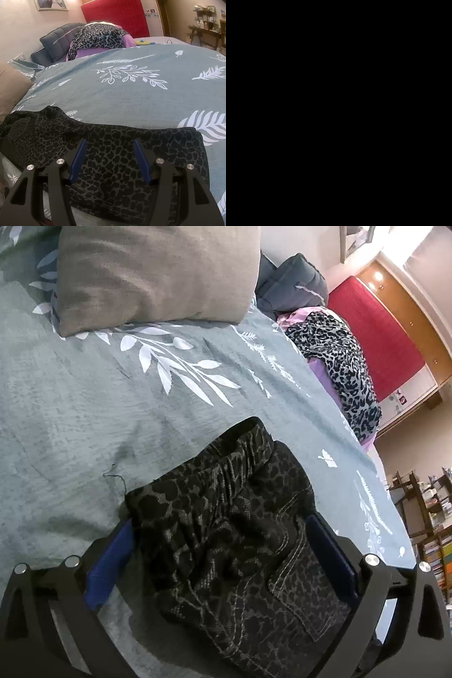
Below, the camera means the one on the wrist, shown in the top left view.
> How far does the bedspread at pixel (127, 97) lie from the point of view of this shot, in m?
0.277 meters
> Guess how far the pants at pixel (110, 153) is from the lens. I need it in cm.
14.5 centimeters
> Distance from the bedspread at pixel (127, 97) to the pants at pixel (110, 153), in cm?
17.0 centimeters
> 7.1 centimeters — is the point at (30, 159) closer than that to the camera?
No
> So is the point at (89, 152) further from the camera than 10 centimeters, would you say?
Yes
